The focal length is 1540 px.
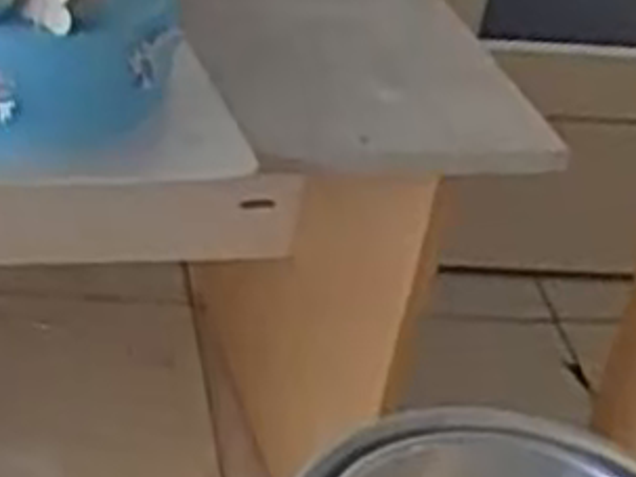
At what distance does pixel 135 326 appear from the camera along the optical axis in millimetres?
1491

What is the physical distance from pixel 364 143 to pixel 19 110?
9.14 inches

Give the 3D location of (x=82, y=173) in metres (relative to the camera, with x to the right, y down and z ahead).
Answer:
(-0.138, -0.038, 0.895)

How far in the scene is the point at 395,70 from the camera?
41.03 inches

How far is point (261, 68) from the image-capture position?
107.9 centimetres

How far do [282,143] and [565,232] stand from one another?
763mm

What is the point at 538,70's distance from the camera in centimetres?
161.0

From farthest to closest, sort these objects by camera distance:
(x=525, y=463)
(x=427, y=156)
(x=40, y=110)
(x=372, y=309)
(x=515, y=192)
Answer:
(x=515, y=192), (x=372, y=309), (x=427, y=156), (x=40, y=110), (x=525, y=463)

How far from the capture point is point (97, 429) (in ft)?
4.614

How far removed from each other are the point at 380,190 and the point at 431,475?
2.100 feet

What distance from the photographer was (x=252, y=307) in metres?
1.454

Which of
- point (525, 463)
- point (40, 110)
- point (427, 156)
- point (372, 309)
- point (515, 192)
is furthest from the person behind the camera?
point (515, 192)

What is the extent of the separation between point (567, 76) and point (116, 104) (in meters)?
0.804

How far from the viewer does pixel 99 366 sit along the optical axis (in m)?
1.462

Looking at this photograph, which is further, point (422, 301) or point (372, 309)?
point (422, 301)

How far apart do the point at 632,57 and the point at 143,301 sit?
55.1 cm

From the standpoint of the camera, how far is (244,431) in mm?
1483

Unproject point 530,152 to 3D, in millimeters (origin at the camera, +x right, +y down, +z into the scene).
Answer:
(132, -54, 986)

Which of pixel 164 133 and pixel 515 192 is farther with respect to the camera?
pixel 515 192

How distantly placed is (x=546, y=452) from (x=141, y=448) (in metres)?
0.818

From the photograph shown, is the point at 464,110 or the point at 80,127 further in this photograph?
the point at 464,110

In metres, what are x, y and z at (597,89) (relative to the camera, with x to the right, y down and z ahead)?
(0.285, -0.154, 1.622)

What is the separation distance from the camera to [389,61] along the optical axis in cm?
104.6
